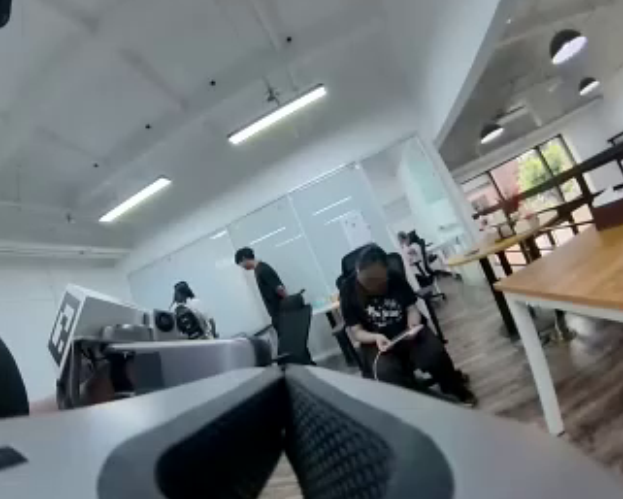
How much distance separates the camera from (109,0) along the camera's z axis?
1.739m

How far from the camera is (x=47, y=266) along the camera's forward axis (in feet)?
11.692

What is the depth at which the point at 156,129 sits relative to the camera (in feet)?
12.003

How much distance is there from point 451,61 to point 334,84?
73.40 inches

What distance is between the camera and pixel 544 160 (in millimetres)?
5668

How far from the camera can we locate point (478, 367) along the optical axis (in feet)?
6.839

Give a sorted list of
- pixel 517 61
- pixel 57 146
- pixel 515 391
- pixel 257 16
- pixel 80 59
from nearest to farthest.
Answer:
pixel 515 391 < pixel 80 59 < pixel 257 16 < pixel 57 146 < pixel 517 61

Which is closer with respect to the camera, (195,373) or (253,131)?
(195,373)

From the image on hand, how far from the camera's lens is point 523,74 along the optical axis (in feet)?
15.490

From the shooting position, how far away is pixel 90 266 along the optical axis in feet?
14.129

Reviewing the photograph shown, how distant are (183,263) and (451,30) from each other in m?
4.843

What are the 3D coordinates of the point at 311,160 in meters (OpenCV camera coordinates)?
(0.013, -1.390, 4.419)

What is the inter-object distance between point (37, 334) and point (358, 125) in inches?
227.02

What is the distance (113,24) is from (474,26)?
331.9 centimetres

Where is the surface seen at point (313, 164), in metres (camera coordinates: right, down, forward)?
(0.042, -1.324, 4.411)

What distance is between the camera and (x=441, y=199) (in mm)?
4230

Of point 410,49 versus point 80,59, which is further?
point 410,49

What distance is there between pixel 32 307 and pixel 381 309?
15.305 feet

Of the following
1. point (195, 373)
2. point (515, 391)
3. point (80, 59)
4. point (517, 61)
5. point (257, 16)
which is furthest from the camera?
point (517, 61)

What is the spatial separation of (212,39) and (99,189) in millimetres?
3154

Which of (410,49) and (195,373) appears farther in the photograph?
(410,49)

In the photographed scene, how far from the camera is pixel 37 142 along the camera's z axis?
271.5 centimetres

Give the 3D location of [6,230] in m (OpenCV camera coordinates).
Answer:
(-4.417, -0.184, 2.959)
